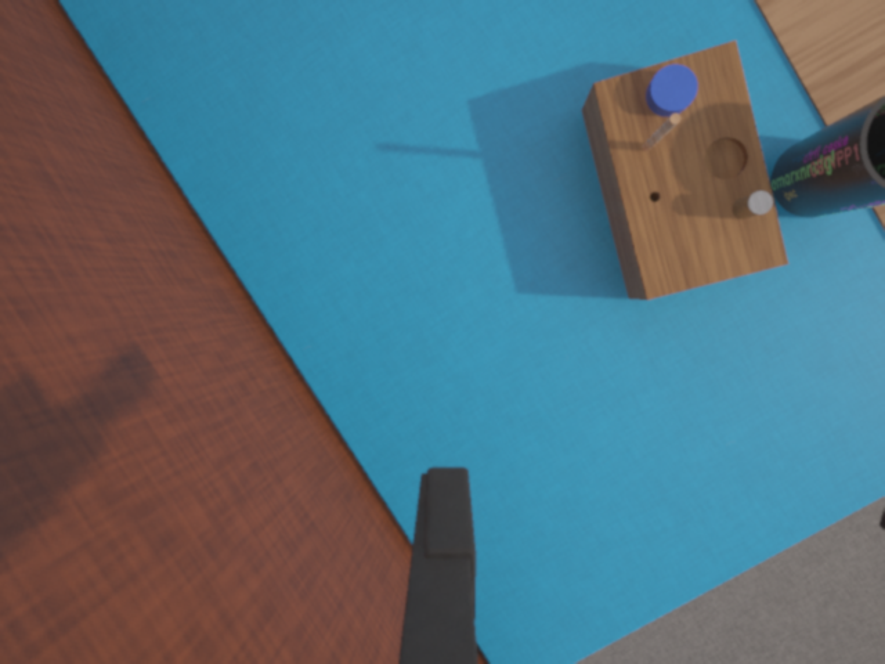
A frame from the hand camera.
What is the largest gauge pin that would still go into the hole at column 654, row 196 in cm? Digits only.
0.6
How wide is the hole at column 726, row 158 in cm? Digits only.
2.3
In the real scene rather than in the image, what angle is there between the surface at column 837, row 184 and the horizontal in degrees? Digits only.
89
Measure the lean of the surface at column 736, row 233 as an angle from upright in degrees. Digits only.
90
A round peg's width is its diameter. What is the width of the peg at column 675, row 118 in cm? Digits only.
0.5
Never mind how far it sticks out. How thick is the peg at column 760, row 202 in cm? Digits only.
1.2
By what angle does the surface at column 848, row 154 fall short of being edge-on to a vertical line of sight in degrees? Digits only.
1
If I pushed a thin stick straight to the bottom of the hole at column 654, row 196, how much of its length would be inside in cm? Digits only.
1.2
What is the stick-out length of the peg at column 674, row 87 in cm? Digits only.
1.1
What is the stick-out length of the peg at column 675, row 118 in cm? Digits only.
5.2
